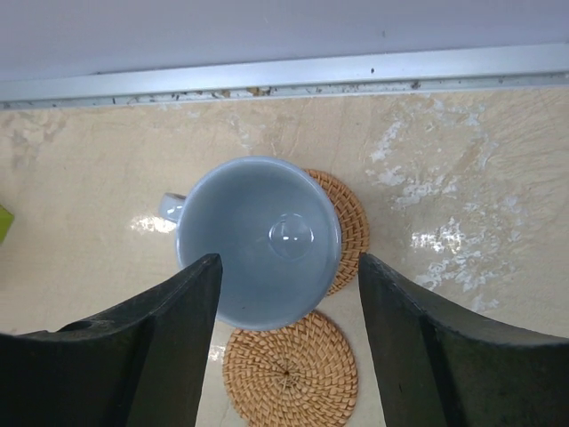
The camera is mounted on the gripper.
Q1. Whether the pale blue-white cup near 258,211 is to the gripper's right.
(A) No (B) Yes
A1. (A)

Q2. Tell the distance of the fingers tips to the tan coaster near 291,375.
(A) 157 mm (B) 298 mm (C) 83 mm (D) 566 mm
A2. (A)

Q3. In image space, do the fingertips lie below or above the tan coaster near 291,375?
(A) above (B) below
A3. (A)

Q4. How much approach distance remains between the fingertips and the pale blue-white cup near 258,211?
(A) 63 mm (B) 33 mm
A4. (A)

